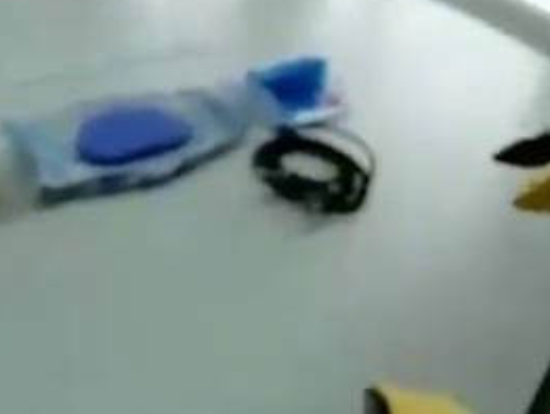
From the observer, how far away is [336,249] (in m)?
0.331

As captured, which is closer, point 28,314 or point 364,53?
point 28,314

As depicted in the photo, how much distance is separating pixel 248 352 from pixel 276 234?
10.6 centimetres

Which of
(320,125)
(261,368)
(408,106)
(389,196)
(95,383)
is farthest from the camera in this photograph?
(408,106)

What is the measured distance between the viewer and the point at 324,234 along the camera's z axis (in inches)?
13.47

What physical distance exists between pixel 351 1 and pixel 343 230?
1092 millimetres

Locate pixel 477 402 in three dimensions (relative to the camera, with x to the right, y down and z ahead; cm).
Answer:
(13.9, 12.0, 24.9)

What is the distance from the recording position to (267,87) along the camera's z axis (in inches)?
18.34

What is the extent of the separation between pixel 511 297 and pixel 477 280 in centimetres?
3.7

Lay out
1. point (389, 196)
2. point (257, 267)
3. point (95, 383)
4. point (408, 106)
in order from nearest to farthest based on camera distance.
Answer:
point (95, 383)
point (257, 267)
point (389, 196)
point (408, 106)

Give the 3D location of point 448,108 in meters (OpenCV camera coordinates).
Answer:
(0.277, -0.148, 0.648)

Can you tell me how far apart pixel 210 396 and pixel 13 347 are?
0.361 feet

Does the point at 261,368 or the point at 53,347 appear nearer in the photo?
the point at 53,347

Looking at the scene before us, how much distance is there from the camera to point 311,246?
32.7 cm

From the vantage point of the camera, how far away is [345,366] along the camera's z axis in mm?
251

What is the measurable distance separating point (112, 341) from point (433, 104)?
0.581 metres

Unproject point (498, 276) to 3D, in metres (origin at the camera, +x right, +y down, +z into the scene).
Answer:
(0.200, 0.057, 0.353)

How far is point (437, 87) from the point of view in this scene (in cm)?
72.0

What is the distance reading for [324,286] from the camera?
298mm

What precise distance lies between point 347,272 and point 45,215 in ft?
0.720

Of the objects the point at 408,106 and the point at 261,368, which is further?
the point at 408,106

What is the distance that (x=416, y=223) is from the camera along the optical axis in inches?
15.08

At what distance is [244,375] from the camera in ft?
0.755
